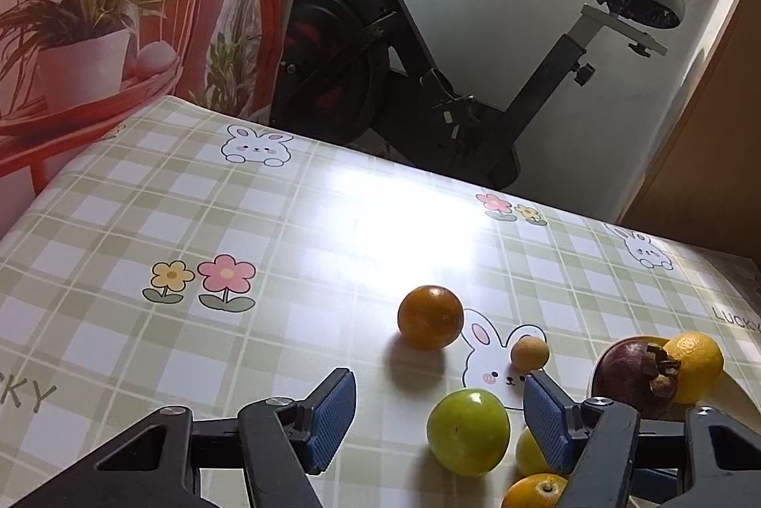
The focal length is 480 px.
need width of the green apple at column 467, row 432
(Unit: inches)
About 1.8 inches

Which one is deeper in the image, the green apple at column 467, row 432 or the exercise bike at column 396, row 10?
The exercise bike

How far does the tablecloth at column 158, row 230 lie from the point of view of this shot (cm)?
About 31.9 centimetres

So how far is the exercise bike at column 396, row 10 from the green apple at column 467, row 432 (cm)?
About 107.8 centimetres

